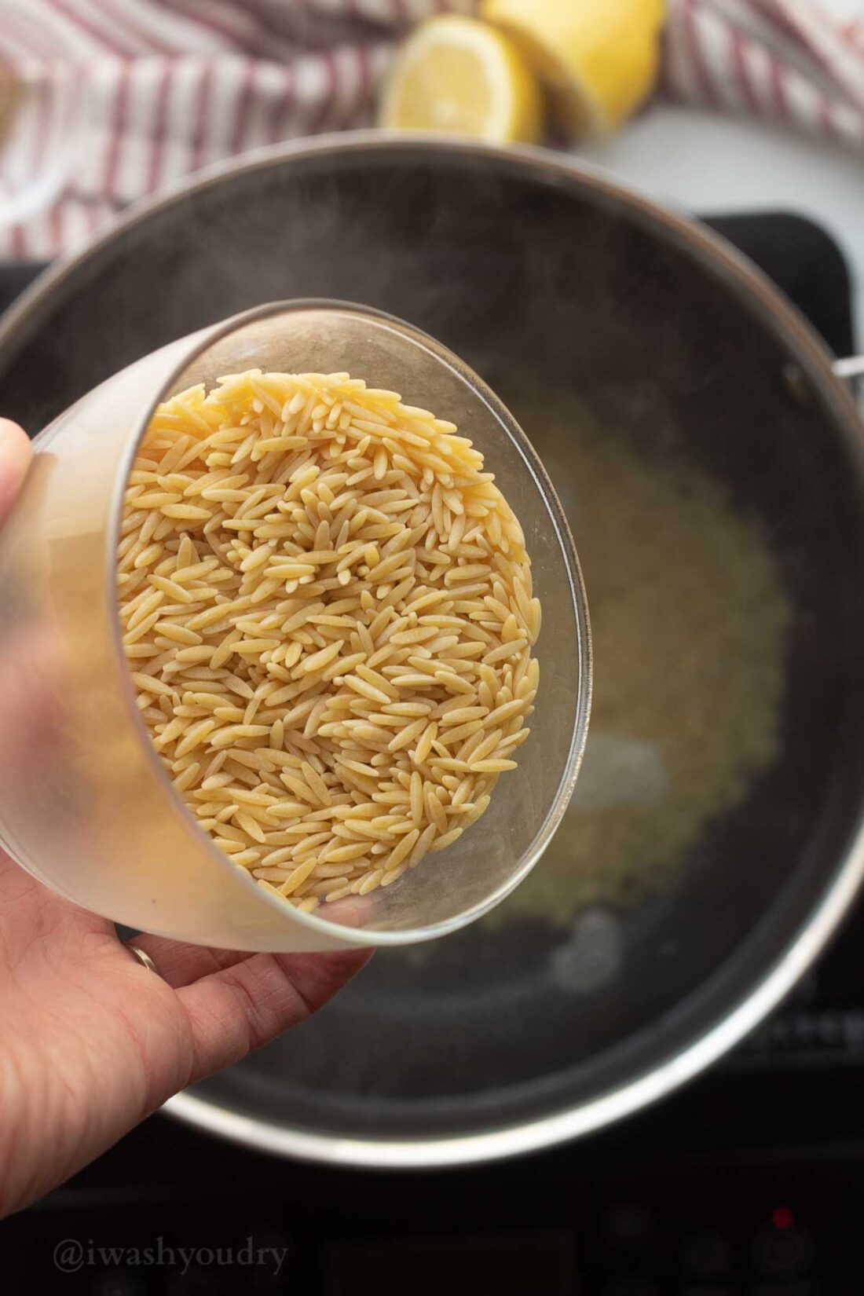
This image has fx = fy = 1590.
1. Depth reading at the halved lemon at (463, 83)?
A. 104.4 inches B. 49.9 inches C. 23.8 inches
C.
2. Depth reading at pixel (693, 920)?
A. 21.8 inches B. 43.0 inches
A.
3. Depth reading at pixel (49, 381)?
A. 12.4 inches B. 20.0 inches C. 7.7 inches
B.
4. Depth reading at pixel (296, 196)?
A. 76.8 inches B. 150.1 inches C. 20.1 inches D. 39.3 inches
C.
